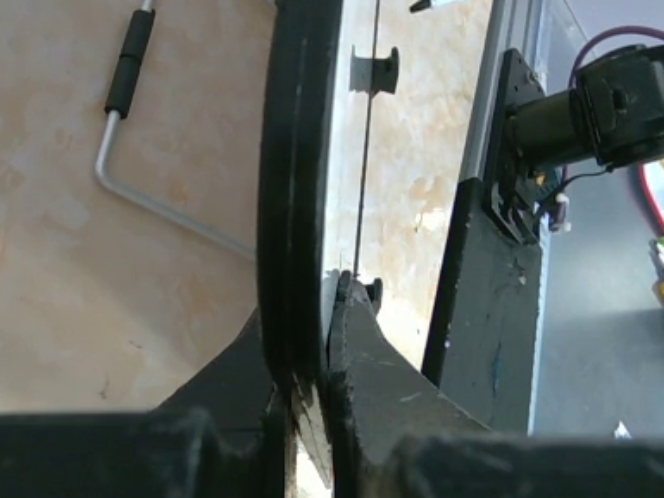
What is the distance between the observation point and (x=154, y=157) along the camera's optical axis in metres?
0.30

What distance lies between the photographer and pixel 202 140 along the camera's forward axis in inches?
12.60

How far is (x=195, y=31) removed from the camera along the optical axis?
0.33 meters

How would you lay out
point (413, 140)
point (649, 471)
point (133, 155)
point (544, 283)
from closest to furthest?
point (649, 471) < point (133, 155) < point (413, 140) < point (544, 283)

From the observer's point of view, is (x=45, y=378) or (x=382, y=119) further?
(x=382, y=119)

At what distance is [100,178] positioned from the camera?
272mm

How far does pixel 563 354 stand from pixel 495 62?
0.866 feet

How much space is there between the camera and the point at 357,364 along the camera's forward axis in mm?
96

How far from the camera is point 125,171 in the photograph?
0.28 meters

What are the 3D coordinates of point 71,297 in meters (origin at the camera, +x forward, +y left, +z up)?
(0.256, 0.100, -0.018)

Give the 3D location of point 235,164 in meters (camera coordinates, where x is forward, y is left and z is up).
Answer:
(0.334, 0.048, 0.042)

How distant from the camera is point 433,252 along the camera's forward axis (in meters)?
0.47

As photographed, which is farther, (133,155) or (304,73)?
(133,155)

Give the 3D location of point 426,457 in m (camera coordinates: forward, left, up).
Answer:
(0.034, -0.005, -0.010)

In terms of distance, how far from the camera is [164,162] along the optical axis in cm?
30.0

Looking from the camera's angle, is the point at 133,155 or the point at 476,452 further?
the point at 133,155

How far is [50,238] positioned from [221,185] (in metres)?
0.09

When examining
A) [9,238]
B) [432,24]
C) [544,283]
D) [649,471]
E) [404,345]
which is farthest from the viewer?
[544,283]

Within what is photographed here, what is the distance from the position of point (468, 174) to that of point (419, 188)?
7.4 cm

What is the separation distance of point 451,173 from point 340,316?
0.41m

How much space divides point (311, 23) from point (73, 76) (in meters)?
0.23

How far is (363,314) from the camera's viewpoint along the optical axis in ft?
0.40

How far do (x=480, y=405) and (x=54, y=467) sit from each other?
0.46 meters
